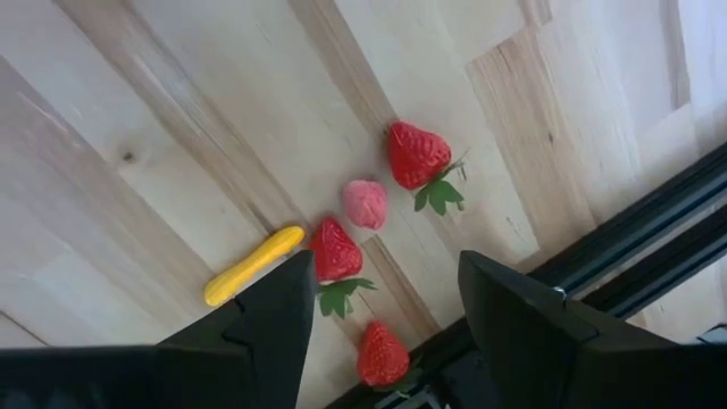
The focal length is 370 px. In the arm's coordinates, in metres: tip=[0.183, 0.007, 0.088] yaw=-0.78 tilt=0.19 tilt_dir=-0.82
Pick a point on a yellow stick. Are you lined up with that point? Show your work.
Yellow stick: at (220, 289)
Where the gripper would land: (346, 171)
Gap right in the image ≈ -0.072 m
Gap up in the image ≈ -0.060 m
Image right, in the arm's axes = (cos(yaw), sin(yaw)) = (cos(-0.78), sin(-0.78)) = (0.711, -0.703)
Image up, in the arm's axes = (-sin(yaw), cos(yaw)) = (0.703, 0.711)
Move = gap right × image right + gap up × image up = -0.072 × (0.711, -0.703) + (-0.060) × (0.703, 0.711) = (-0.093, 0.008) m
Target = tip + move = (0.183, 0.007) + (-0.093, 0.008) = (0.090, 0.015) m
Length of the move = √((-0.093)² + 0.008²) = 0.093 m
Lined up (within 0.02 m)? 0.093 ≥ 0.02, so no
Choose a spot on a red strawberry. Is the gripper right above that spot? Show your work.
Red strawberry: at (382, 365)
Where the gripper would land: (346, 171)
Gap right in the image ≈ 0.017 m
Gap up in the image ≈ -0.118 m
Image right, in the arm's axes = (cos(yaw), sin(yaw)) = (cos(-0.78), sin(-0.78)) = (0.711, -0.703)
Image up, in the arm's axes = (-sin(yaw), cos(yaw)) = (0.703, 0.711)
Move = gap right × image right + gap up × image up = 0.017 × (0.711, -0.703) + (-0.118) × (0.703, 0.711) = (-0.071, -0.096) m
Target = tip + move = (0.183, 0.007) + (-0.071, -0.096) = (0.112, -0.089) m
Length of the move = √((-0.071)² + (-0.096)²) = 0.119 m
Lined up (within 0.02 m)? 0.119 ≥ 0.02, so no
